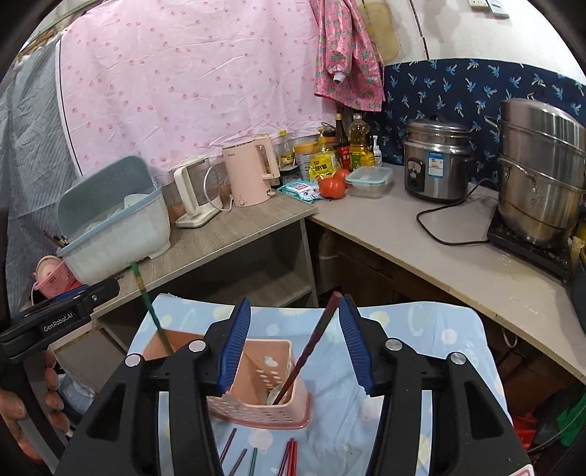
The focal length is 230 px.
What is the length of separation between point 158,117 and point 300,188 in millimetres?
613

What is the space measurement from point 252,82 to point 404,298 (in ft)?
3.329

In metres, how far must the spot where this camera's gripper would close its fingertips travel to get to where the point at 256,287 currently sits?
0.857

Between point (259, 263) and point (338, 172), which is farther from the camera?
point (259, 263)

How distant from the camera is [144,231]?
544 millimetres

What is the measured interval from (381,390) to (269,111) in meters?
1.043

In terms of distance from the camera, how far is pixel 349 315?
3.91 inches

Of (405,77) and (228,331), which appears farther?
(405,77)

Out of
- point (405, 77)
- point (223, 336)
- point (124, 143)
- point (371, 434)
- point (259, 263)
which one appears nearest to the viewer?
point (223, 336)

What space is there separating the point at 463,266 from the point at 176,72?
3.554ft

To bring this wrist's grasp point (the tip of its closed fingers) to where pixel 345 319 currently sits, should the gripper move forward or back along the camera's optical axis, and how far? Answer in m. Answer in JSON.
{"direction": "back", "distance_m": 0.025}

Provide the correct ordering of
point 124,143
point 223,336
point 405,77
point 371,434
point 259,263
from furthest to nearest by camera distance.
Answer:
point 259,263 → point 405,77 → point 124,143 → point 371,434 → point 223,336

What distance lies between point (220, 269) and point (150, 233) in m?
0.538

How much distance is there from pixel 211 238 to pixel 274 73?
2.573 ft

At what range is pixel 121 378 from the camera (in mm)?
49

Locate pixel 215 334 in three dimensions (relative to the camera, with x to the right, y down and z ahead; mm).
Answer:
(-32, 35, 83)

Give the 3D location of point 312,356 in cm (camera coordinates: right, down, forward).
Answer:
(2.8, 17.4, 33.0)

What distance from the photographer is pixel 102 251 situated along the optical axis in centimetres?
48.1

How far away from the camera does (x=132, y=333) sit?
644 millimetres

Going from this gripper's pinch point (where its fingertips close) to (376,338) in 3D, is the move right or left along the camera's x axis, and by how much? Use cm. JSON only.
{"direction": "right", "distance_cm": 3.1}

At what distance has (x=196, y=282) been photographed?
1020mm

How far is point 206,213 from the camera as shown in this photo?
750 millimetres

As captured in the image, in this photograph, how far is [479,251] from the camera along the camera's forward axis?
0.413m

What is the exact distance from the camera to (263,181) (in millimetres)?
788

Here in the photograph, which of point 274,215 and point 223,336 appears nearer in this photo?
point 223,336

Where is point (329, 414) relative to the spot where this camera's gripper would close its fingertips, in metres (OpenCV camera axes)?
(0.047, 0.196, 0.120)

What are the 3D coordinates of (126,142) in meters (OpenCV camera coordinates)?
(-0.612, -0.377, 0.592)
